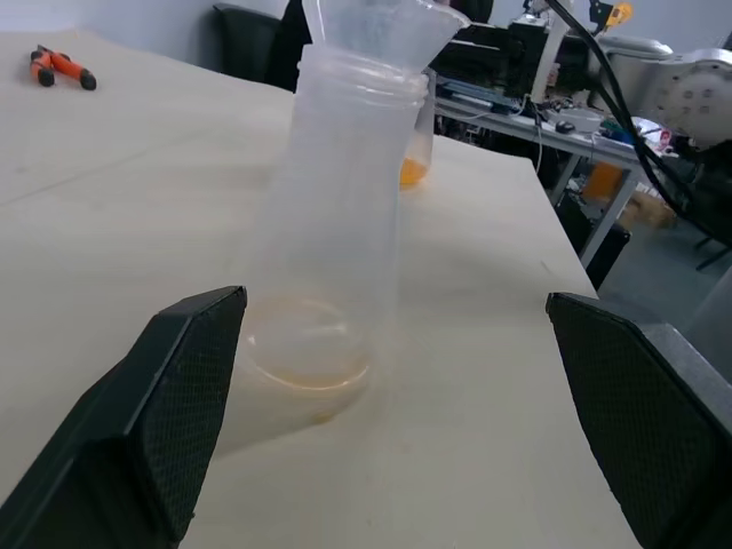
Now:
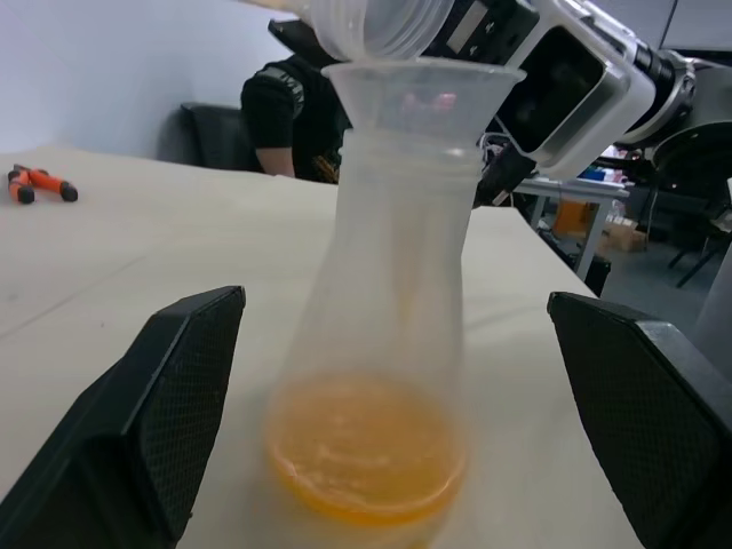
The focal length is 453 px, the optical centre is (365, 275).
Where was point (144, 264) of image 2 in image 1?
[147, 160]
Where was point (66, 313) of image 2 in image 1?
[67, 193]
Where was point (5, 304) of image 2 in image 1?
[13, 177]
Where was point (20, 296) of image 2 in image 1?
[27, 172]
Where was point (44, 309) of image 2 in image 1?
[47, 186]
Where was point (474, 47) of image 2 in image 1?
out of view
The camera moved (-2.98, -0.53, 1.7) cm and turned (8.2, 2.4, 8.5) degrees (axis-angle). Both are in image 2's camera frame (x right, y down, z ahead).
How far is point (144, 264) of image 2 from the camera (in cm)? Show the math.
Same point in image 1: (147, 160)
Lens distortion: small
With the camera's turn undone = (147, 160) rotated by (-8.2, -2.4, -8.5) degrees = (118, 260)
Shift in x = 118 − 144 = -26 px
Pixels from centre = 118 − 365 = -247 px
Depth = (focal length × move right − pixels from centre × move ahead) ÷ shift = (453 × (-2.98) − (-247) × 1.7) ÷ (-26) = (-1349.94 − (-419.9)) ÷ (-26) = -930.04 ÷ (-26) = 35.8 cm
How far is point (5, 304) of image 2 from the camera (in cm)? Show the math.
Same point in image 1: (13, 177)
Lens distortion: too large to triangulate
Estimated depth ≈ 26.9 cm
